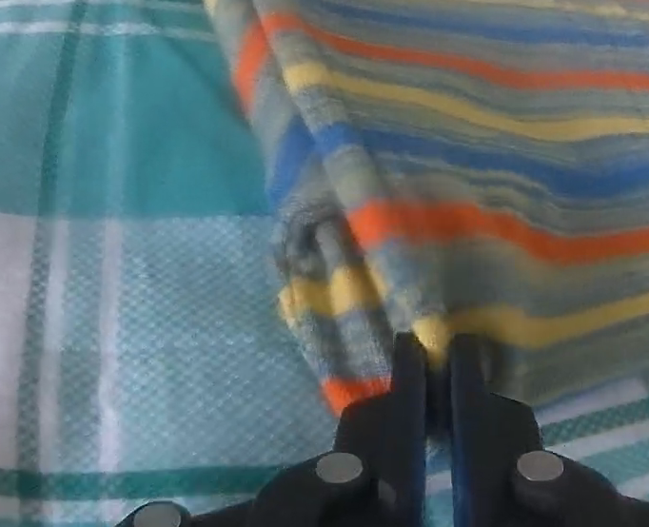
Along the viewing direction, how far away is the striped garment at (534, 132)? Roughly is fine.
20cm

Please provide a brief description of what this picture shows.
A black gripper is positioned at the edge of a folded, multicoloured striped fabric item that lies on a teal and white checked cloth.

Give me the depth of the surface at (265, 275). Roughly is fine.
16cm

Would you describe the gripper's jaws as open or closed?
Nearly closed.

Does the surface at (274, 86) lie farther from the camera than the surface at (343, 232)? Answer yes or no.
yes

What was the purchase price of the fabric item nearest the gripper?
The photo cannot show its price.

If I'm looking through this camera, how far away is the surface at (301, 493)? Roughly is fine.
8cm

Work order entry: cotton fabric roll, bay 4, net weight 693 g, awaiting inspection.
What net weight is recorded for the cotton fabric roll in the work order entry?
693 g.

